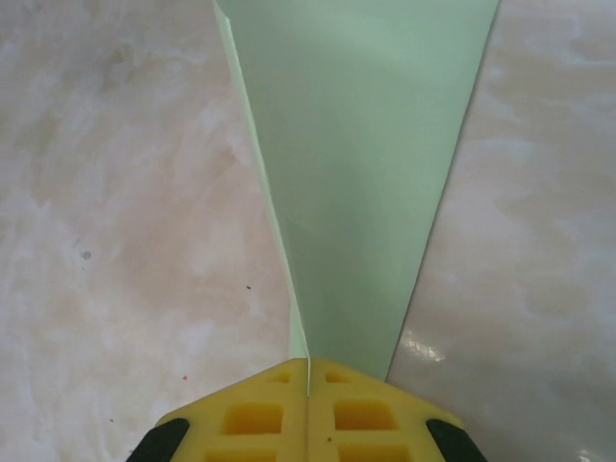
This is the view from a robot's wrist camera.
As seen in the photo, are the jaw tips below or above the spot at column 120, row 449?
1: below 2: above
2
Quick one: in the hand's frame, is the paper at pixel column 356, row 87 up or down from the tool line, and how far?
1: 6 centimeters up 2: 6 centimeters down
1
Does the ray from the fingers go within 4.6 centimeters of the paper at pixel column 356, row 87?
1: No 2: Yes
1
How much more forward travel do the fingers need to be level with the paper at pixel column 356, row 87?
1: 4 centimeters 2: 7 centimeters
2
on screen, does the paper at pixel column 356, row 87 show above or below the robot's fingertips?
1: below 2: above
2
